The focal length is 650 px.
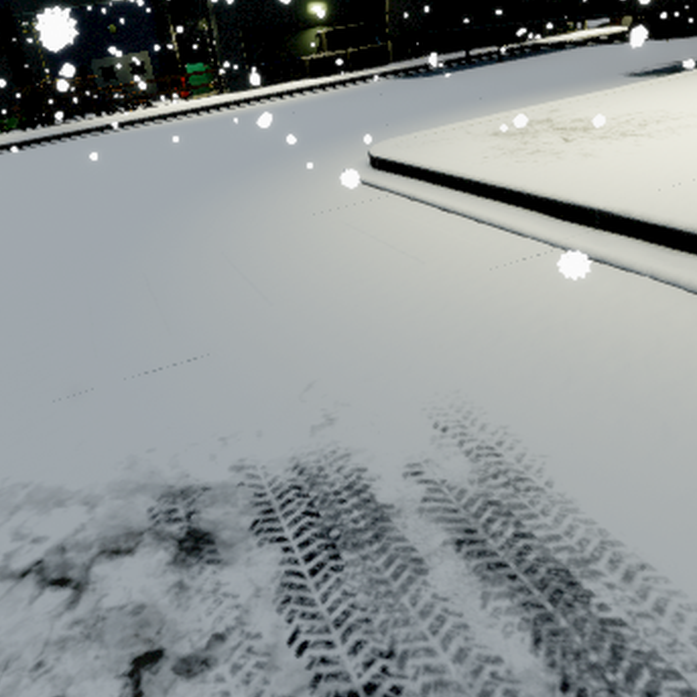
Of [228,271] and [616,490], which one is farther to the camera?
[228,271]

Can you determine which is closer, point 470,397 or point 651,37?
point 470,397

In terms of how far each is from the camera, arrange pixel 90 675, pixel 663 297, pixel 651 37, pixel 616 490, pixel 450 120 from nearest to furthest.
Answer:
pixel 90 675
pixel 616 490
pixel 663 297
pixel 450 120
pixel 651 37

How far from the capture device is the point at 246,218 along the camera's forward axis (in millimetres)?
7963

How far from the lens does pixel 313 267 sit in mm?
5921

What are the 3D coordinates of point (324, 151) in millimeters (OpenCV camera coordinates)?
(-470, -3678, 11691)

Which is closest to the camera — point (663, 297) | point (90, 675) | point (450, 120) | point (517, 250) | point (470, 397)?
point (90, 675)

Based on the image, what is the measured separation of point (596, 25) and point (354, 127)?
103ft

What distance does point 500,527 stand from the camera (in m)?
2.75

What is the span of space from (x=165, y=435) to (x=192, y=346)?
3.76ft

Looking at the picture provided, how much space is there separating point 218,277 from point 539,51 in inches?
976

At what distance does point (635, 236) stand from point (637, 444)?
269 centimetres

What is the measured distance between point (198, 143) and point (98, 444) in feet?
43.7

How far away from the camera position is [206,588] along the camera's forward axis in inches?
104

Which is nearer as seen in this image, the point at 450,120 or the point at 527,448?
the point at 527,448

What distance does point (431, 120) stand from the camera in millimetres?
13143

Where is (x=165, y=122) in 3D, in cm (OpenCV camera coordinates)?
(-653, -807, 2213)

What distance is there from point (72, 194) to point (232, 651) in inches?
434

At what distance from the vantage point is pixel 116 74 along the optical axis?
107 ft

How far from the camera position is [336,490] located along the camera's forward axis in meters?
3.07

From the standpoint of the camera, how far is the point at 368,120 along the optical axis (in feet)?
47.9

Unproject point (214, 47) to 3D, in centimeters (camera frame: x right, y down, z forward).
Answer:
(-580, -1300, 2658)

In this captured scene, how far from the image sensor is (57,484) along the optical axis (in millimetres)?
3411
